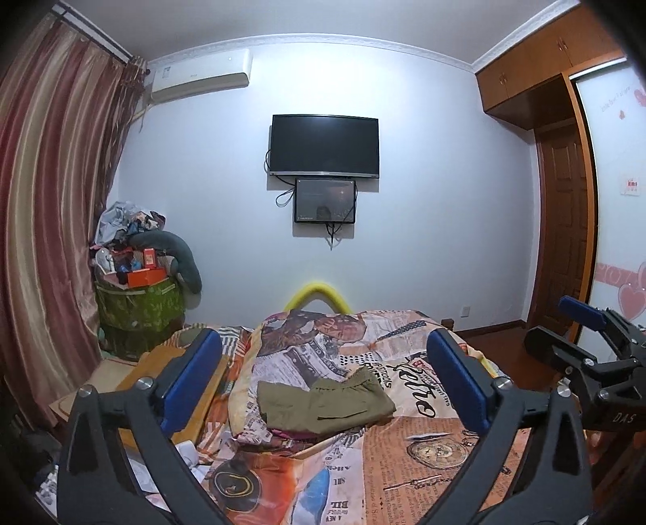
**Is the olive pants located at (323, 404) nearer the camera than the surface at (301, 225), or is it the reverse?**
the olive pants located at (323, 404)

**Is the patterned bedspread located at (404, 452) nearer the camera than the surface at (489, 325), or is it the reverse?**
the patterned bedspread located at (404, 452)

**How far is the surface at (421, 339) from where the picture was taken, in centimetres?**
83 centimetres

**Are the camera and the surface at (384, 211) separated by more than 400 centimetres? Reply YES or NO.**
NO

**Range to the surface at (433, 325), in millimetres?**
878 millimetres

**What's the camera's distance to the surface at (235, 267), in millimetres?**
1683 millimetres

